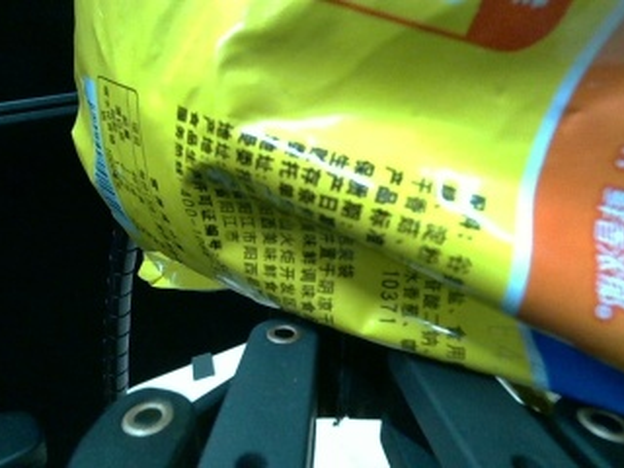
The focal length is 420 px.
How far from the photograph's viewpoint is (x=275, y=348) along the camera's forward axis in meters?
0.070

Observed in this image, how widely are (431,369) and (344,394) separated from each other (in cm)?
2.3

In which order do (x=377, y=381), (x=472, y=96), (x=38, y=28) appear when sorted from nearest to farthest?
(x=472, y=96) → (x=377, y=381) → (x=38, y=28)

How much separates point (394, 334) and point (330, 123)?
3.3 centimetres

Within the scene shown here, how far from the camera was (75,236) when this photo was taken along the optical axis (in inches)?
29.51

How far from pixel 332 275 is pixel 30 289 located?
0.860m

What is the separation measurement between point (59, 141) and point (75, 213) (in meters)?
0.129

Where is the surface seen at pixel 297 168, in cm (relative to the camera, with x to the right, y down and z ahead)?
(-0.2, -0.8, 5.3)

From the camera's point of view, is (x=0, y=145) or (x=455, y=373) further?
(x=0, y=145)

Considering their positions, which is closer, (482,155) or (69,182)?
(482,155)

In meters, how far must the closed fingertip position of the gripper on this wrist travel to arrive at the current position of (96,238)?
0.769

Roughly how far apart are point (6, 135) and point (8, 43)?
0.145 meters

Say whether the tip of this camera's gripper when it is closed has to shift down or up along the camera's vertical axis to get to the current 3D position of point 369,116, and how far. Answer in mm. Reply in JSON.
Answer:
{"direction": "up", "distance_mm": 23}

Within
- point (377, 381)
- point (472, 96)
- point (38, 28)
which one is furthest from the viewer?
point (38, 28)

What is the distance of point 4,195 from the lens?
0.685 metres

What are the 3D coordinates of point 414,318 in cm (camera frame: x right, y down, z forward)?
(1.5, 1.3, 6.3)

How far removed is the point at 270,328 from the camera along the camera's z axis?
0.246 ft

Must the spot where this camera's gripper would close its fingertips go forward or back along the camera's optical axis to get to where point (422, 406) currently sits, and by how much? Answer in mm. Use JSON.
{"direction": "back", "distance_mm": 51}

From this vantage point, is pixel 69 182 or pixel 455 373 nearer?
pixel 455 373

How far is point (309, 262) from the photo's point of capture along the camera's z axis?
6.4cm

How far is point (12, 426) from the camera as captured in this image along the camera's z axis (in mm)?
288

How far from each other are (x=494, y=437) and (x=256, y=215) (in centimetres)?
4.2

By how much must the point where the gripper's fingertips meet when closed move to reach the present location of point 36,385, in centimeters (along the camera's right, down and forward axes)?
(-55.0, 29.2, 68.8)

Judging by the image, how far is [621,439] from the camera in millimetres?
56

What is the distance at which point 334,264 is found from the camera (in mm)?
63

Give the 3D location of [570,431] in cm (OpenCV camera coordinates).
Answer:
(3.4, 2.6, 5.7)

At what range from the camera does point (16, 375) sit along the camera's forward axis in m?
0.776
